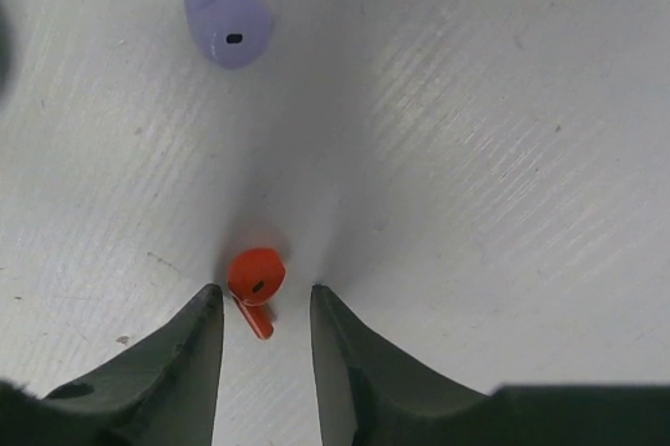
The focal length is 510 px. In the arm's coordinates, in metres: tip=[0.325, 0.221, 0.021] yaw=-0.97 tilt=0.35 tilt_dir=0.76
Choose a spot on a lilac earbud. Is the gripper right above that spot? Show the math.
Lilac earbud: at (231, 22)
Going straight down, the gripper lands at: (266, 292)
Offset right in the picture ≈ -0.006 m
Offset up in the picture ≈ 0.076 m
Picture right, in the arm's axes = (cos(yaw), sin(yaw)) = (cos(-0.97), sin(-0.97)) = (0.565, -0.825)
Picture up, in the arm's axes = (-sin(yaw), cos(yaw)) = (0.825, 0.565)
Move = offset right × picture right + offset up × picture up = -0.006 × (0.565, -0.825) + 0.076 × (0.825, 0.565) = (0.059, 0.048) m
New position = tip + move = (0.325, 0.221) + (0.059, 0.048) = (0.384, 0.269) m
Distance to move = √(0.059² + 0.048²) = 0.076 m
Lined up (within 0.02 m)? 0.076 ≥ 0.02, so no
